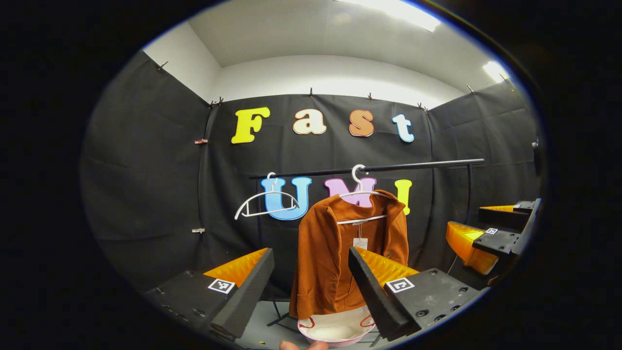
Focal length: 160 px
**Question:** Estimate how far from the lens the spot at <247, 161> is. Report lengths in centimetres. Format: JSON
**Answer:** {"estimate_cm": 100.1}

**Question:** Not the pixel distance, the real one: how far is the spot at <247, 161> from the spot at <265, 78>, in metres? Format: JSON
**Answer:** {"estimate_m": 0.927}

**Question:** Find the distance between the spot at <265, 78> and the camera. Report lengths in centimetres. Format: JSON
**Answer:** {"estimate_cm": 111.9}

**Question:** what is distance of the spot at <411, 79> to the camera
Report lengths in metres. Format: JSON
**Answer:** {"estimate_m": 1.112}

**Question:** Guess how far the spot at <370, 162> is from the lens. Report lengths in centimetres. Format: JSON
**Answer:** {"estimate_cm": 103.7}

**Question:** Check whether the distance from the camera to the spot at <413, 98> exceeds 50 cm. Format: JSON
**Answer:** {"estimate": true}

